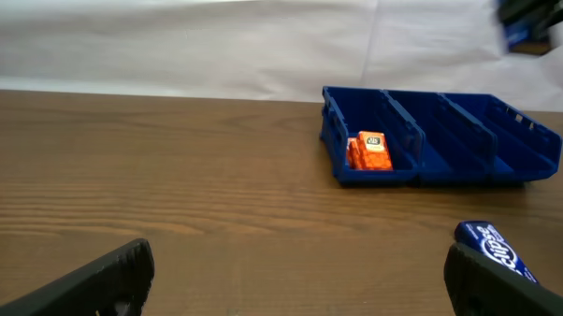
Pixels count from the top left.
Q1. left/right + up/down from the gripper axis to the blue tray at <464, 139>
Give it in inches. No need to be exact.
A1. right: 9 in, down: 4 in

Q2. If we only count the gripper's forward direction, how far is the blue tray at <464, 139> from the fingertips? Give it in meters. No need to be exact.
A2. 0.34 m

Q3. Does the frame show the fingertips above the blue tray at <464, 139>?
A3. no

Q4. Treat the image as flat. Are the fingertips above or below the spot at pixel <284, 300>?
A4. above

